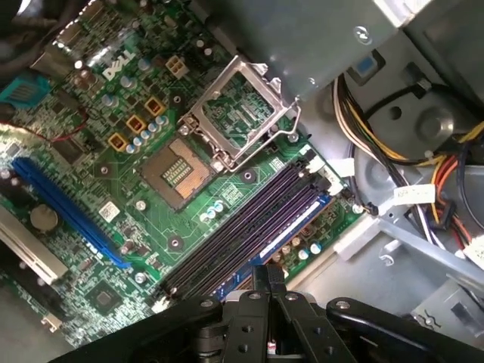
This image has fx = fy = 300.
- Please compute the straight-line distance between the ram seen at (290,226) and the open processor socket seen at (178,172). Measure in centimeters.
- roughly 9.0 centimeters
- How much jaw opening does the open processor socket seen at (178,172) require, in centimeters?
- roughly 4.1 centimeters
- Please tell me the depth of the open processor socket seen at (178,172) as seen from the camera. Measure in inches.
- roughly 8.7 inches
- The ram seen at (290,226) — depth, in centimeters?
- roughly 20.5 centimeters
